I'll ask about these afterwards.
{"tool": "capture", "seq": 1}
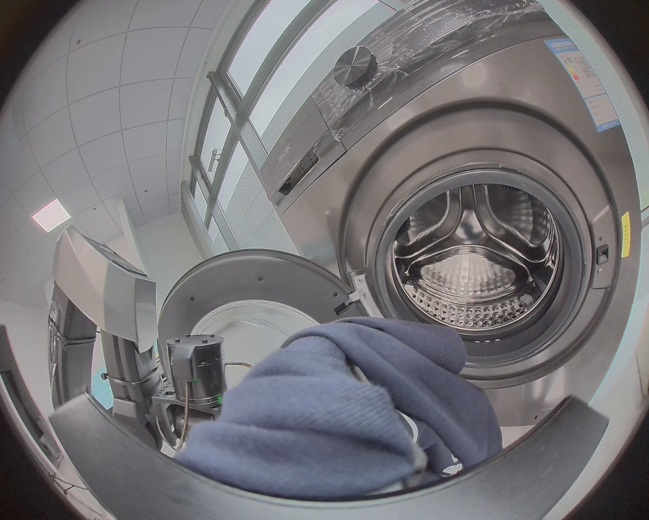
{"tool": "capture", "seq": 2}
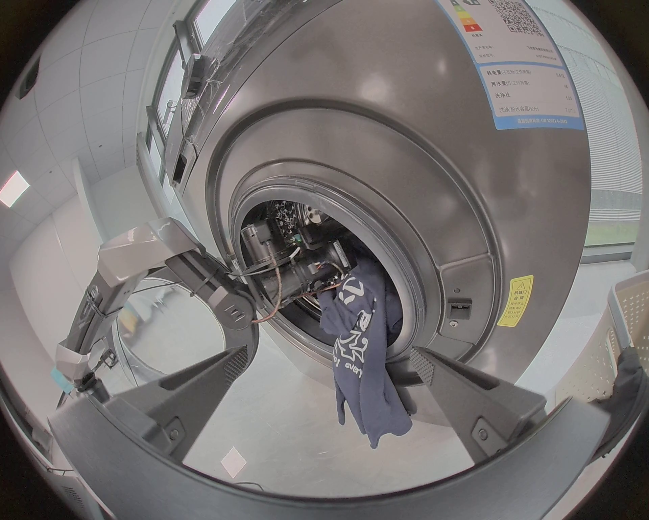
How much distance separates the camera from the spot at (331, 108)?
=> 9.8 centimetres
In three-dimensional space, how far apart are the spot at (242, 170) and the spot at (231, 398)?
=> 88.2 centimetres
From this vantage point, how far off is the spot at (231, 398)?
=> 58.9 centimetres
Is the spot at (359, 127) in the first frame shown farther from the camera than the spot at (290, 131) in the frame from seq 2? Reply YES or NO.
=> YES
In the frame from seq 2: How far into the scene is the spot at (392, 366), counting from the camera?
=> 24.7 centimetres
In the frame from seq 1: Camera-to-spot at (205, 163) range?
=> 218.1 centimetres
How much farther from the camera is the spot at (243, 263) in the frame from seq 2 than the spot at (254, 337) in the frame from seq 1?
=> 5.1 centimetres
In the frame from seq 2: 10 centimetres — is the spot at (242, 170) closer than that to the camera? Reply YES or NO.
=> NO
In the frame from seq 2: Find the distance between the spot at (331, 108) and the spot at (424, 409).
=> 49.0 centimetres
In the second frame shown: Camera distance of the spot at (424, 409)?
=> 26.5 centimetres
